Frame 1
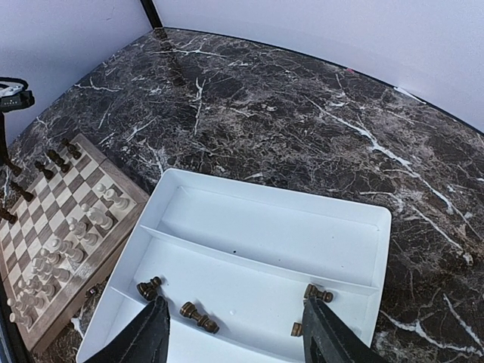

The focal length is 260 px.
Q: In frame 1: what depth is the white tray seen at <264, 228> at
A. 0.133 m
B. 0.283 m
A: B
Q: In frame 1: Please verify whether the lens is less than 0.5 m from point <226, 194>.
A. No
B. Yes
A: B
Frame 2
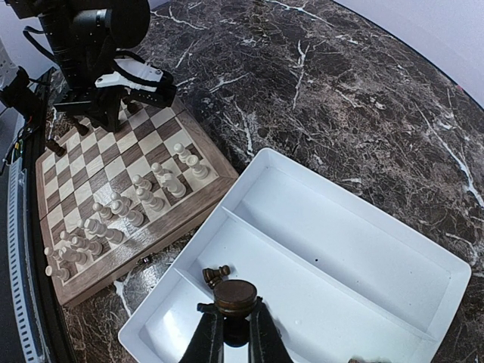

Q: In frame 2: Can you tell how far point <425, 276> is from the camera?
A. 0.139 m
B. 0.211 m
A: B
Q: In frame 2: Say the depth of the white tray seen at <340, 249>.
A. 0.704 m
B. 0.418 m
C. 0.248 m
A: C
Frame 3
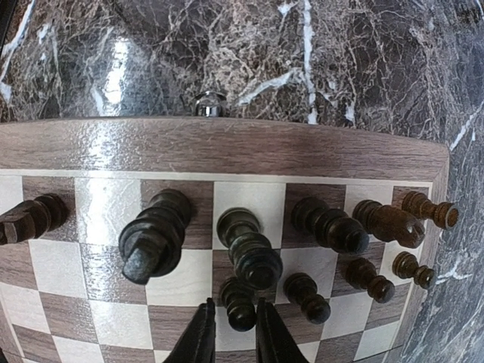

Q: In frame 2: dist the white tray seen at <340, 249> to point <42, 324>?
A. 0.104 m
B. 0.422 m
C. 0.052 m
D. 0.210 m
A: B
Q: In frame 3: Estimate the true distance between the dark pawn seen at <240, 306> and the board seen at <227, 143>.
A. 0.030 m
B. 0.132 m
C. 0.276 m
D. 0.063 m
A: D
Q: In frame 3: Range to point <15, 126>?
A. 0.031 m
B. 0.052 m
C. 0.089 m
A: C
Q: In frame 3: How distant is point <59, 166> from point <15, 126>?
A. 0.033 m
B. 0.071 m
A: A
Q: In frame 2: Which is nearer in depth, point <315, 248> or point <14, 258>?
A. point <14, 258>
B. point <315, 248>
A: B
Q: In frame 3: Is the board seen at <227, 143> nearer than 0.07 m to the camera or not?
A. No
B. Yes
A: A
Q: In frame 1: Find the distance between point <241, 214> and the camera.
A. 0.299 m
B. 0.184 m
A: A
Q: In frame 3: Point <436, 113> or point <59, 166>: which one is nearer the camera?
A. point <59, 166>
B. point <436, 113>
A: A
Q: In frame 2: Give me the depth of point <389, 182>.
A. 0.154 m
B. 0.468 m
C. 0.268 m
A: C
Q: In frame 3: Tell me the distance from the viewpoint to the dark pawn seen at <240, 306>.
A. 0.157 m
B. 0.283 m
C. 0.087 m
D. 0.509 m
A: C
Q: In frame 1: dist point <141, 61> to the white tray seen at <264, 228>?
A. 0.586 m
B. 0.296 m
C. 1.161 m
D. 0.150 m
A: A
